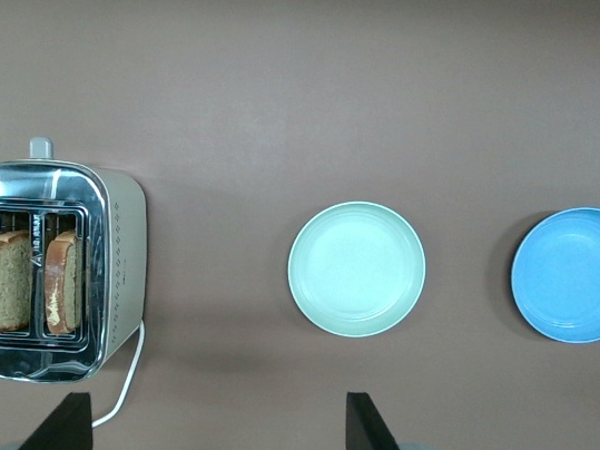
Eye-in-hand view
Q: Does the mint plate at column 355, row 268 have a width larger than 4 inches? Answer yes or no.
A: Yes
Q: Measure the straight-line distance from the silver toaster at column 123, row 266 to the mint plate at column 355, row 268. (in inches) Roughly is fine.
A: 13 inches
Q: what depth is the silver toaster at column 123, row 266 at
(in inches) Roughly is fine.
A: 21 inches
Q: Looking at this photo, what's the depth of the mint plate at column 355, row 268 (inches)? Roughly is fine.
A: 25 inches
